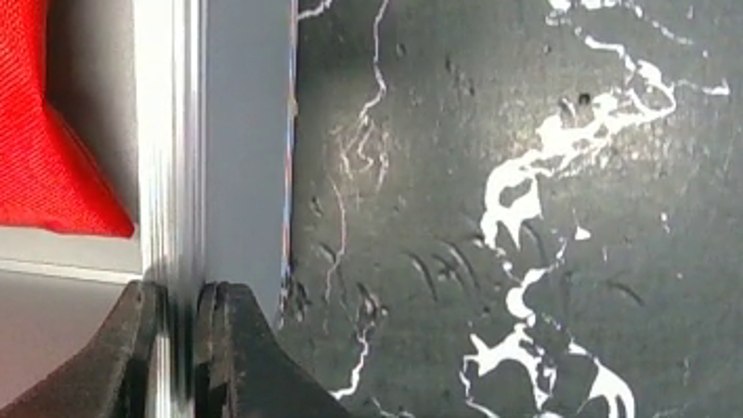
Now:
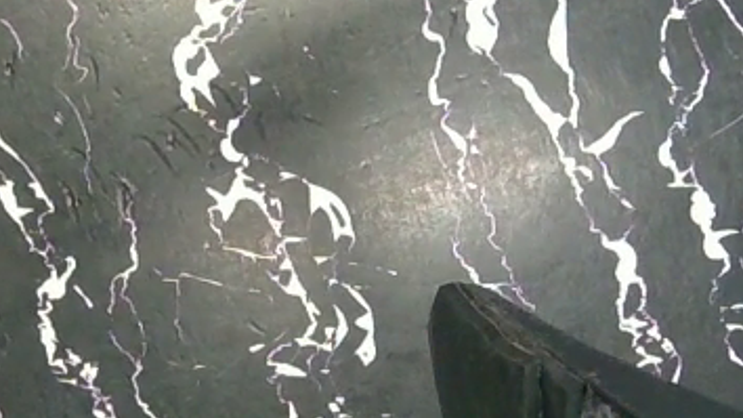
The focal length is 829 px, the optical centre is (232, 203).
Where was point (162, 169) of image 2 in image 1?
[424, 298]
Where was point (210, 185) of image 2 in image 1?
[477, 333]
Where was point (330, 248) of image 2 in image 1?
out of view
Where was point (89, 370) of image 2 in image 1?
out of view
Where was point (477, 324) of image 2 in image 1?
on the gripper
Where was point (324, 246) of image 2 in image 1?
out of view
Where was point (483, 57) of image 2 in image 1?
out of view
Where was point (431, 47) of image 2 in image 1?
out of view
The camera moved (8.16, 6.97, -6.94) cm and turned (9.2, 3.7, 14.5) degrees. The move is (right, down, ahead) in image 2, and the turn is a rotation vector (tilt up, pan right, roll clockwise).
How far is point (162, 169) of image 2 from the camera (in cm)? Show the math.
In image 1: (424, 298)
Lens distortion: small
Corrected for the turn = (424, 298) rotated by (-9.2, -3.7, -14.5) degrees = (408, 387)
Shift in x = 408 - 162 = 246 px
Pixels from centre = 408 - 232 = 176 px
Depth = (focal length * move right - pixels from centre * move ahead) / shift = (829 * 8.16 - 176 * (-6.94)) / 246 = (6764.64 - (-1221.44)) / 246 = 7986.08 / 246 = 32.5 cm
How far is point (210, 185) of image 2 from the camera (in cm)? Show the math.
In image 1: (477, 333)
Lens distortion: small
Corrected for the turn = (477, 333) rotated by (-9.2, -3.7, -14.5) degrees = (469, 408)
Shift in x = 469 - 210 = 259 px
Pixels from centre = 469 - 232 = 237 px
Depth = (focal length * move right - pixels from centre * move ahead) / shift = (829 * 8.16 - 237 * (-6.94)) / 259 = (6764.64 - (-1644.78)) / 259 = 8409.42 / 259 = 32.5 cm
